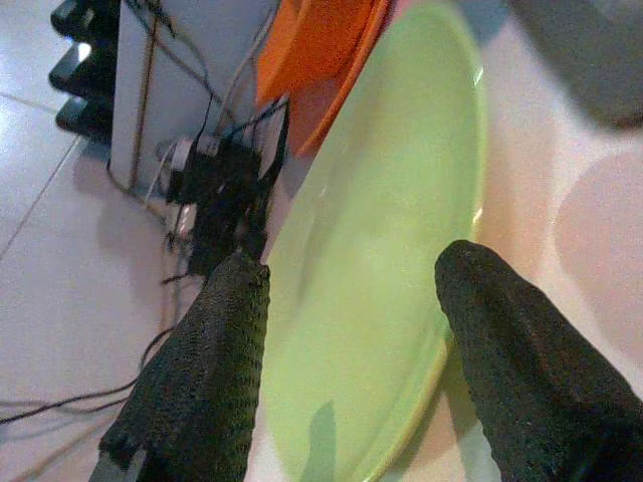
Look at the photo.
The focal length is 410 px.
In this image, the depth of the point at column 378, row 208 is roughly 21.6 cm.
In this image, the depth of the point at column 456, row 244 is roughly 10.3 cm.
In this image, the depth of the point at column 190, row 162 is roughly 59.3 cm.
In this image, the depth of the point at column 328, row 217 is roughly 28.0 cm.
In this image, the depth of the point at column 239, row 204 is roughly 51.6 cm.
